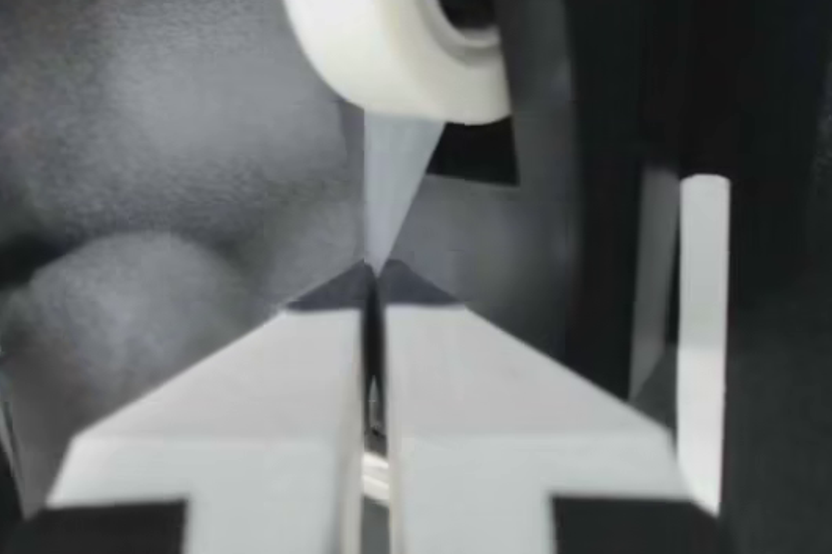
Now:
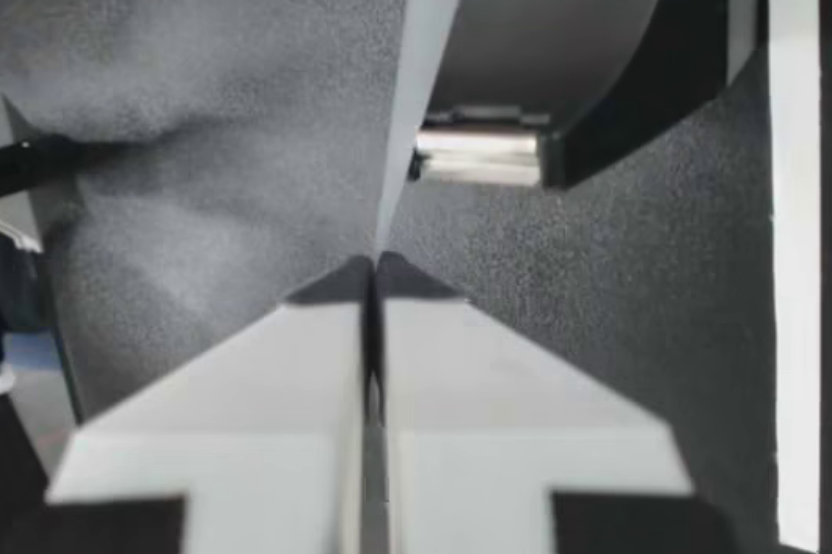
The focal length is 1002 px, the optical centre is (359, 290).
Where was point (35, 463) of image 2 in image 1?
[1, 465]
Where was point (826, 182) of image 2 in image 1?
[721, 471]
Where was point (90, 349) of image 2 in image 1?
[40, 448]
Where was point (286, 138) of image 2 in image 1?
[233, 306]
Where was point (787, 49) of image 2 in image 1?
[692, 346]
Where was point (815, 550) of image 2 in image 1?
out of view
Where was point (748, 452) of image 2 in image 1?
out of view
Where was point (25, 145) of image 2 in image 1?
out of view
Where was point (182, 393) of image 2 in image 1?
on the gripper
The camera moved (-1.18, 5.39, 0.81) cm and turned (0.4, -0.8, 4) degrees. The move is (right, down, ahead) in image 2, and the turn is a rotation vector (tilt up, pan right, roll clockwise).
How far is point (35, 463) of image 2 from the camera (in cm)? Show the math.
Match in image 1: (1, 465)
Lens distortion: small
Corrected for the turn = (1, 465) rotated by (-0.4, 0.8, -4) degrees = (29, 495)
Parallax in y = 495 - 463 = 32 px
Pixels from centre = 495 - 290 = 205 px
Depth = (focal length * move down - pixels from centre * move ahead) / parallax = (1002 * 5.39 - 205 * 0.81) / 32 = (5400.78 - 166.05) / 32 = 5234.73 / 32 = 163.6 cm
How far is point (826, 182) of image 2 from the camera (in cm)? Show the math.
Match in image 1: (721, 471)
Lens distortion: small
Corrected for the turn = (721, 471) rotated by (-0.4, 0.8, -4) degrees = (749, 453)
Parallax in y = 453 - 182 = 271 px
Pixels from centre = 453 - 290 = 163 px
Depth = (focal length * move down - pixels from centre * move ahead) / parallax = (1002 * 5.39 - 163 * 0.81) / 271 = (5400.78 - 132.03) / 271 = 5268.75 / 271 = 19.4 cm
